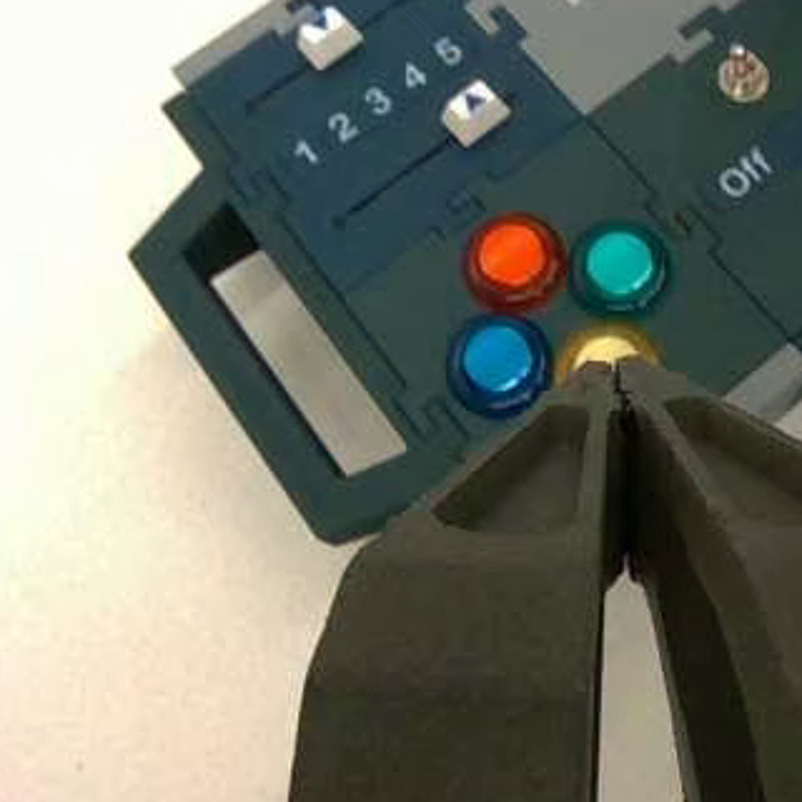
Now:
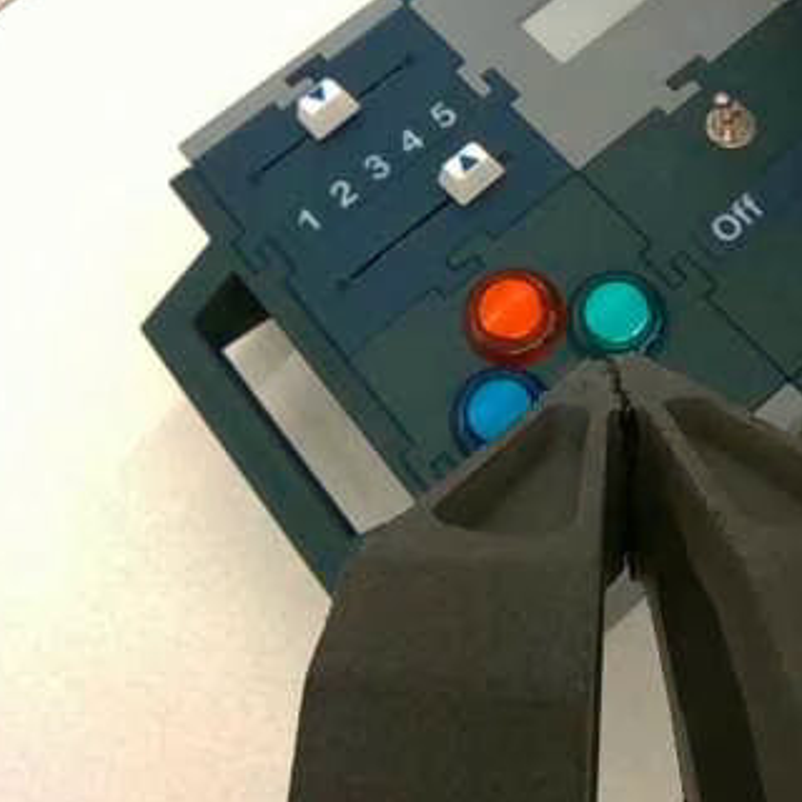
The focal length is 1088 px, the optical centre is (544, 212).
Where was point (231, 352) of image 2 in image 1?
[220, 282]
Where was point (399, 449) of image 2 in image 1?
[392, 391]
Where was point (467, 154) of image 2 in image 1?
[473, 93]
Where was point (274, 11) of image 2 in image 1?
out of view
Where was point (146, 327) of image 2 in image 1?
[133, 254]
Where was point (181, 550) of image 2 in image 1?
[159, 479]
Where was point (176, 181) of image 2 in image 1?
[169, 105]
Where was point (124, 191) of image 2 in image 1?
[108, 112]
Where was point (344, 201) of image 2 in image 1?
[343, 135]
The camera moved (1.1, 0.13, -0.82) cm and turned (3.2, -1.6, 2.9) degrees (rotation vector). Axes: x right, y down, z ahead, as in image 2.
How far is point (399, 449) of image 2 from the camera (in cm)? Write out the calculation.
Match in image 1: (392, 391)
Lens distortion: small
Without the rotation = (392, 391) rotated by (-3.2, 1.6, -2.9) degrees = (432, 460)
Parallax in x = 432 - 399 = 33 px
Pixels from centre = 432 - 544 = -112 px
Depth = (focal length * move right - pixels from centre * move ahead) / parallax = (1088 * 1.1 - (-112) * (-0.82)) / 33 = (1196.8 - 91.84) / 33 = 1104.96 / 33 = 33.5 cm
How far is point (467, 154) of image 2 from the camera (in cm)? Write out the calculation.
Match in image 1: (473, 93)
Lens distortion: small
Without the rotation = (473, 93) rotated by (-3.2, 1.6, -2.9) degrees = (499, 157)
Parallax in x = 499 - 467 = 32 px
Pixels from centre = 499 - 544 = -45 px
Depth = (focal length * move right - pixels from centre * move ahead) / parallax = (1088 * 1.1 - (-45) * (-0.82)) / 32 = (1196.8 - 36.9) / 32 = 1159.9 / 32 = 36.2 cm
